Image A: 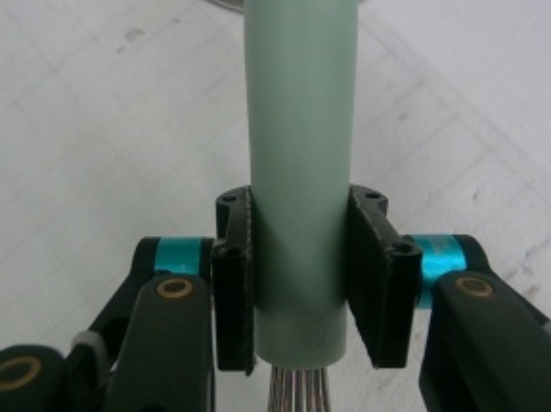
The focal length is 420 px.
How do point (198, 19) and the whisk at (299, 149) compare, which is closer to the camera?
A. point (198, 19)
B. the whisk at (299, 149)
B. the whisk at (299, 149)
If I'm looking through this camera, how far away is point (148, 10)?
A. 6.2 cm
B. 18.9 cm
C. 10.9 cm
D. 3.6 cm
B. 18.9 cm
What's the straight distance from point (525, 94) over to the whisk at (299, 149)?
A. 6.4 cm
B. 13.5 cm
B. 13.5 cm
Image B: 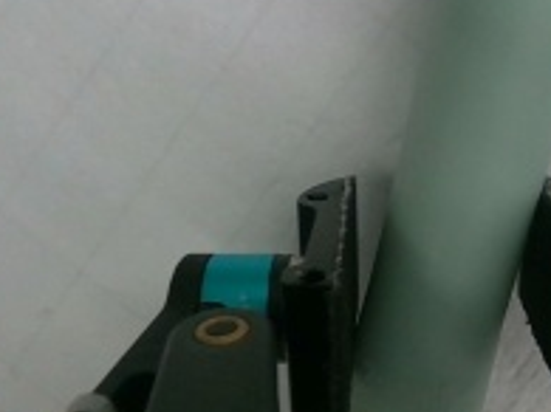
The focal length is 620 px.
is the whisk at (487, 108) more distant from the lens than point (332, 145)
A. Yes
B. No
B. No
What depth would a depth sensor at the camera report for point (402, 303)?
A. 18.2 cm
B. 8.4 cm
B. 8.4 cm
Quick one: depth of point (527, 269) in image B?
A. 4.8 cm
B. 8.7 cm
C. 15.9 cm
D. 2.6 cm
B. 8.7 cm
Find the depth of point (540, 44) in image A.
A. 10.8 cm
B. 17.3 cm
B. 17.3 cm
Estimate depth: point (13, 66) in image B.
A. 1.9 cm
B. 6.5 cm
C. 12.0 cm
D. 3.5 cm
C. 12.0 cm
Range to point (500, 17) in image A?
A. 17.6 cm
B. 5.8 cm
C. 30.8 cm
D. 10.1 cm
A. 17.6 cm
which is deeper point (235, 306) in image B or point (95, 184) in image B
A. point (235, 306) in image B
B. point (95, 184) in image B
B. point (95, 184) in image B
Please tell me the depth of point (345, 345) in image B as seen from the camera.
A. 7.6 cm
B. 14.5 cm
A. 7.6 cm
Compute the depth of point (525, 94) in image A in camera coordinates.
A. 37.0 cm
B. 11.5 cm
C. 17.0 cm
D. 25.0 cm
C. 17.0 cm
